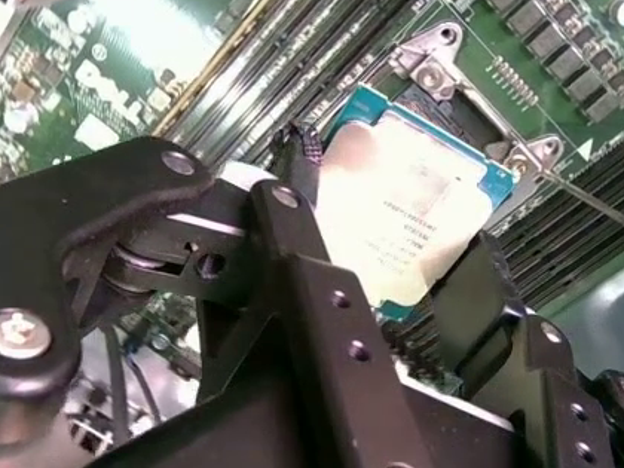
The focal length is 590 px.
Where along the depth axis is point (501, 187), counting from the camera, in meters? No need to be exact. 0.15 meters
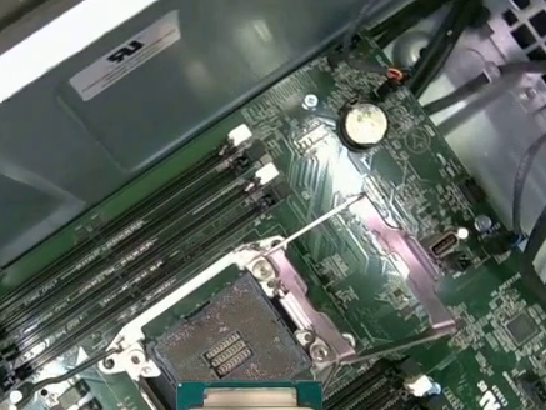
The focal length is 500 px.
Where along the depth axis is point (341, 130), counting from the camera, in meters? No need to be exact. 0.24 meters
